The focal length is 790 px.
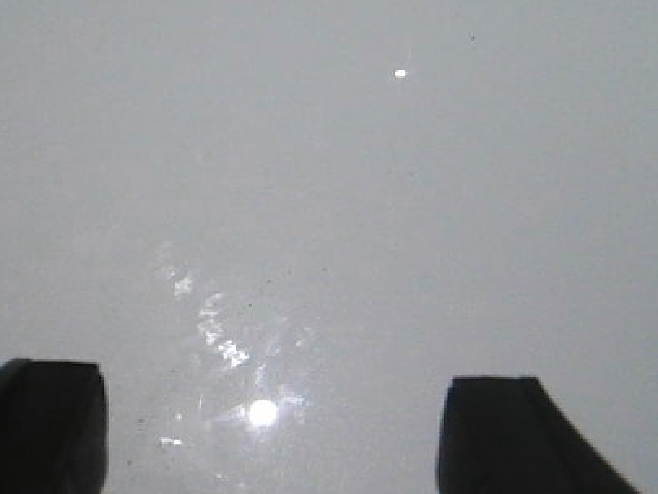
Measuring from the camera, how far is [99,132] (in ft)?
1.672

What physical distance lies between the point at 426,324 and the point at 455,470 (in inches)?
11.77

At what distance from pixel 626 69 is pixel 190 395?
0.360 m

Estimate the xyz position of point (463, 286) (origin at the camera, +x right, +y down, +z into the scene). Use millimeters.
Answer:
(70, 21, 419)

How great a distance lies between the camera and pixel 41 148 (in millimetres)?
500

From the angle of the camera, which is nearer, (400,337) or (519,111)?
(400,337)

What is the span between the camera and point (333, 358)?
391 mm

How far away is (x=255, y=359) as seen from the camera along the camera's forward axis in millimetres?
390

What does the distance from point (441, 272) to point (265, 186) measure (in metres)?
0.119

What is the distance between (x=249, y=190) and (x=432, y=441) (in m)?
0.187

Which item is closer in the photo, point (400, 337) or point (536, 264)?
point (400, 337)

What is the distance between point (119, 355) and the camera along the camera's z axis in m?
0.394

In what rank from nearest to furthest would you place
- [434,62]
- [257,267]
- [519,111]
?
[257,267] < [519,111] < [434,62]

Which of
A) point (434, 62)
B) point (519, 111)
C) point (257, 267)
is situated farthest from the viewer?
point (434, 62)

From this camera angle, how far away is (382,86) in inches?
20.99

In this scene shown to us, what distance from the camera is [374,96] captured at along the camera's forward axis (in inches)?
20.74

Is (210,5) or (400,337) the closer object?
(400,337)

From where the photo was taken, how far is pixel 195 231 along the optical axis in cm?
44.9

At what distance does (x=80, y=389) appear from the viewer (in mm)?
105

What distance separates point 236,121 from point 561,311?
0.235 meters

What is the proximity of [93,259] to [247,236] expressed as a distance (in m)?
0.087

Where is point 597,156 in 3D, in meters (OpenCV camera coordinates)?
(0.158, -0.053, 0.482)

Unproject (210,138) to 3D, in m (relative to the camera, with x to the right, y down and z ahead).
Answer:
(-0.075, -0.069, 0.502)
